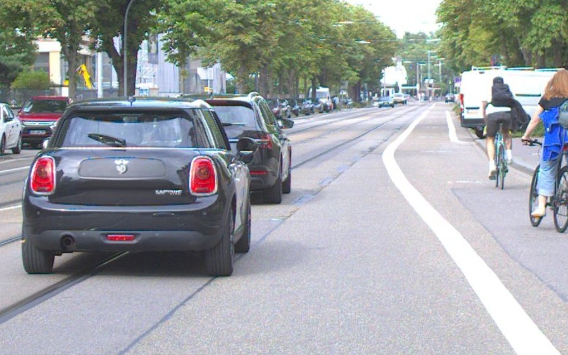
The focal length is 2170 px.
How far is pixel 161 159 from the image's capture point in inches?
652

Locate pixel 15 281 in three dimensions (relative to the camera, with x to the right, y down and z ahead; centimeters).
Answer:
(-209, 80, 1685)

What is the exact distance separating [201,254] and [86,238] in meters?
0.91

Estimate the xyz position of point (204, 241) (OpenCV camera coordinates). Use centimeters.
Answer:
(-60, 48, 1650)

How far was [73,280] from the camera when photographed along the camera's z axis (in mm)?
16937

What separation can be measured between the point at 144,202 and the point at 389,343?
3.92 m

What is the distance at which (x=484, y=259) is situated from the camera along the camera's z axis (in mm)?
19125

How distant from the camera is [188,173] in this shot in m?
16.6

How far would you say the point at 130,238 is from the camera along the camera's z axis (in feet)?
54.0

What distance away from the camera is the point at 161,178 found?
16598 mm

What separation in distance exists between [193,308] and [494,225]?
927 cm

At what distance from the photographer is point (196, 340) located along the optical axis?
1305 cm

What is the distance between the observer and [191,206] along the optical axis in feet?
54.3

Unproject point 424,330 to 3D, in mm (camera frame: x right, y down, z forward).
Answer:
(889, 959, 13754)

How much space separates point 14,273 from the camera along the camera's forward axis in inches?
688

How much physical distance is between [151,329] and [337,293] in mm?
2625
